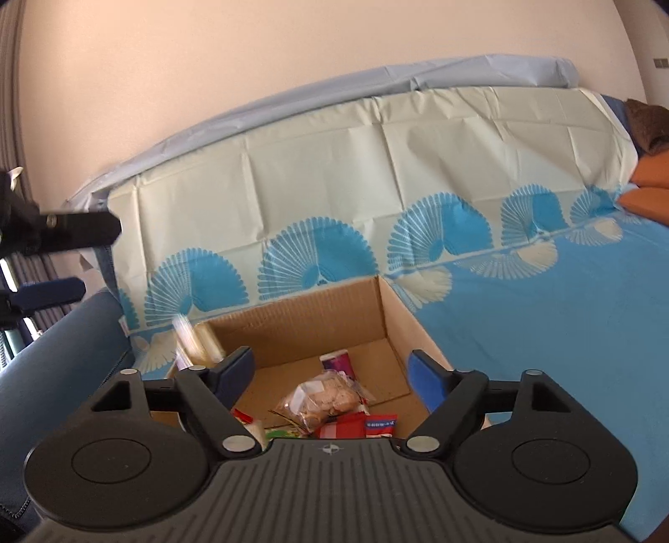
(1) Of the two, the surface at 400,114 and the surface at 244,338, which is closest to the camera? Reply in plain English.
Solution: Looking at the surface at 400,114 and the surface at 244,338, the camera sits closer to the surface at 244,338.
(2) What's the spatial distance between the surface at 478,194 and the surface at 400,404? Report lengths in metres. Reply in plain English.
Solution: Between the surface at 478,194 and the surface at 400,404, the distance is 0.575 m.
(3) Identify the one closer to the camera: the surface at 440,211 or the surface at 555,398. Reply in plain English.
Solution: Looking at the surface at 440,211 and the surface at 555,398, the camera sits closer to the surface at 555,398.
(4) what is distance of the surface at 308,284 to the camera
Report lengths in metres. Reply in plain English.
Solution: The range from the camera to the surface at 308,284 is 0.692 m.
